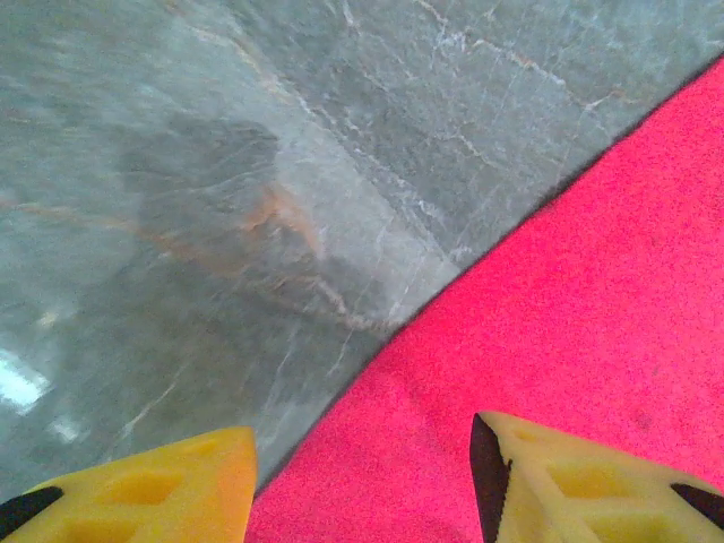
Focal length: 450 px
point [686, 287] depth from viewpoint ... 5.5 inches
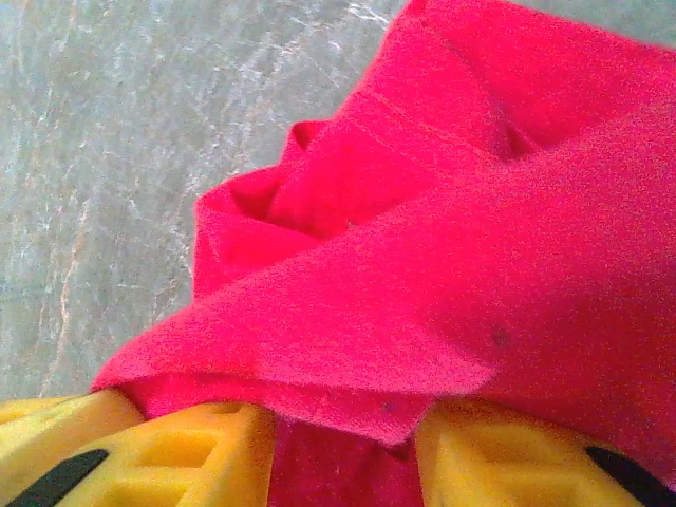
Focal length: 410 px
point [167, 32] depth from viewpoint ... 8.4 inches
